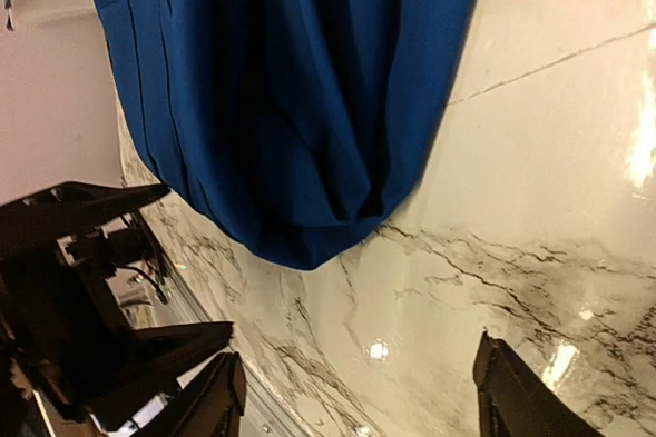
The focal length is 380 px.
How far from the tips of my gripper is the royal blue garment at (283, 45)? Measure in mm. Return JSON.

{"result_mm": 110}

